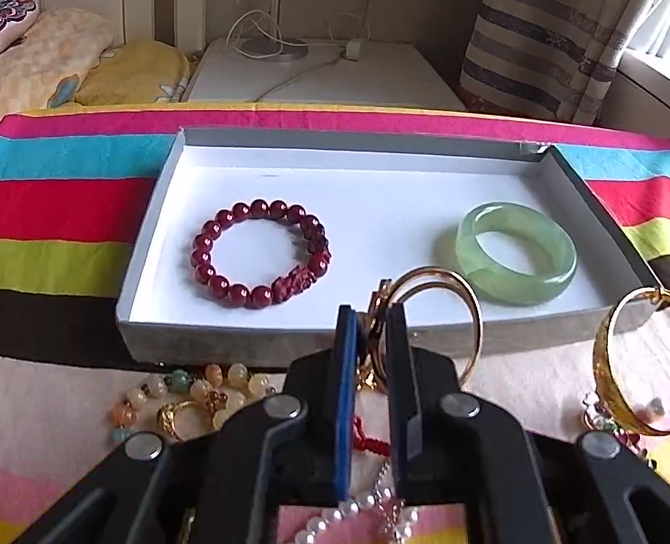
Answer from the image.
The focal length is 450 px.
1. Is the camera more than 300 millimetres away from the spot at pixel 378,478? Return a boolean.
False
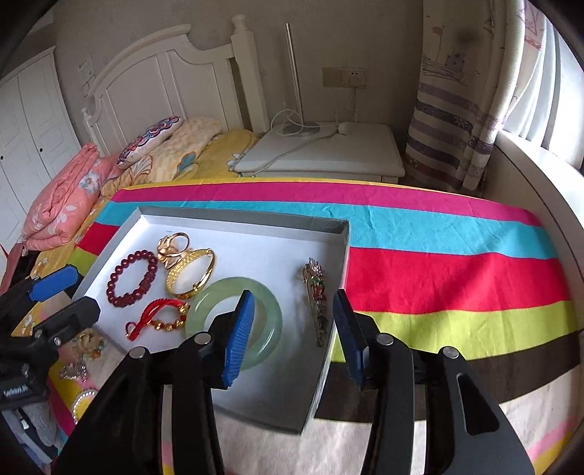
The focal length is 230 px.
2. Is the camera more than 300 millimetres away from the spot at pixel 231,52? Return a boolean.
True
